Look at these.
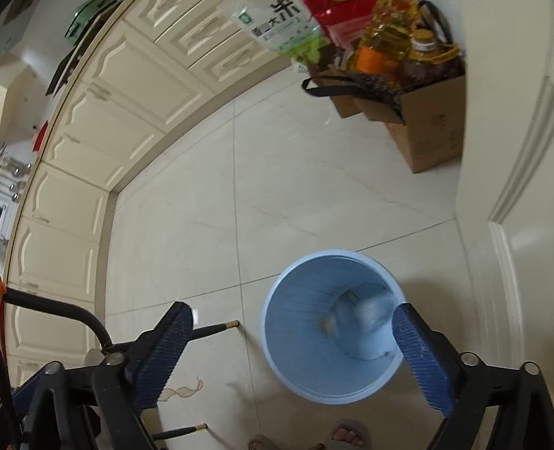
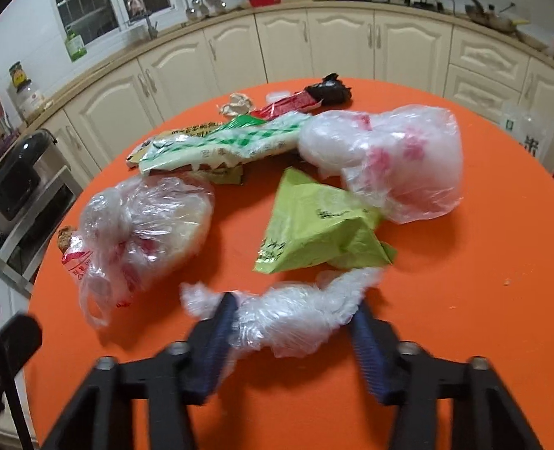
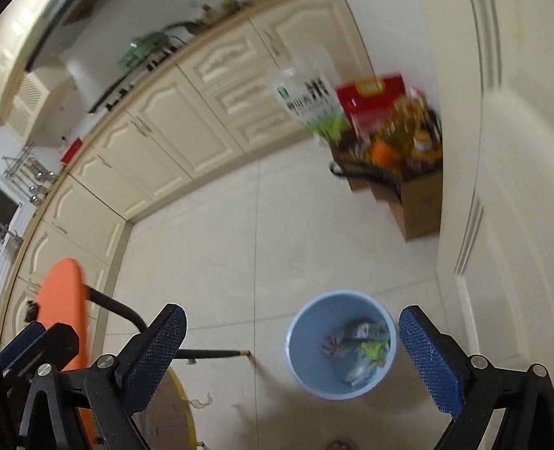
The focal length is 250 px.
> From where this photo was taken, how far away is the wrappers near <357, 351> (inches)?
The depth of the wrappers near <357, 351> is 24.5 inches.
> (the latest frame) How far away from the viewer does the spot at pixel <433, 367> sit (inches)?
The spot at pixel <433, 367> sits 2.9 inches from the camera.
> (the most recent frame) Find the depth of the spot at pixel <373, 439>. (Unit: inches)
The distance from the camera to the spot at pixel <373, 439> is 19.6 inches.
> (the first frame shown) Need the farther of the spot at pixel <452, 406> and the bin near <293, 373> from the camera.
Between the spot at pixel <452, 406> and the bin near <293, 373>, the object deeper in the scene is the bin near <293, 373>.
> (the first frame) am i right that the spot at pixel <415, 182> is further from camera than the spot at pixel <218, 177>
no
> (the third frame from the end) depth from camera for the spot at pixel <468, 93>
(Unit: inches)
The camera sees the spot at pixel <468, 93> at a depth of 8.3 inches.
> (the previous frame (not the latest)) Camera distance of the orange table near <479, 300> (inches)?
The picture puts the orange table near <479, 300> at a depth of 4.1 inches.
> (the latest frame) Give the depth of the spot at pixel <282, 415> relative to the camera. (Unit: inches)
The spot at pixel <282, 415> has a depth from the camera of 26.0 inches.
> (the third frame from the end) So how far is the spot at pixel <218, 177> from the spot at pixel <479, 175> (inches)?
Between the spot at pixel <218, 177> and the spot at pixel <479, 175>, the distance is 37.2 inches.
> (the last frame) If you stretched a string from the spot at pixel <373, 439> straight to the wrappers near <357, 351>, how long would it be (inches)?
Taking depth into account, the spot at pixel <373, 439> and the wrappers near <357, 351> are 11.4 inches apart.
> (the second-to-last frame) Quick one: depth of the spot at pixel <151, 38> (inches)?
The camera is separated from the spot at pixel <151, 38> by 45.8 inches.
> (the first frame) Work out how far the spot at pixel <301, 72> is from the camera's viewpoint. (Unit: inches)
From the lens, the spot at pixel <301, 72> is about 39.1 inches away.
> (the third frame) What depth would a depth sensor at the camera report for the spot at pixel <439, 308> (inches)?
Along the camera's viewing axis, the spot at pixel <439, 308> is 24.9 inches out.
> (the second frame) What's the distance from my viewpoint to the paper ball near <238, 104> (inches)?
Looking through the camera, the paper ball near <238, 104> is about 9.5 inches away.
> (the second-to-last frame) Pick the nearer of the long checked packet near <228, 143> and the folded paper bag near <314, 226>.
Comparing the long checked packet near <228, 143> with the folded paper bag near <314, 226>, the nearer to the camera is the folded paper bag.
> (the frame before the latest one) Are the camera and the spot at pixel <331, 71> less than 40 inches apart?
no
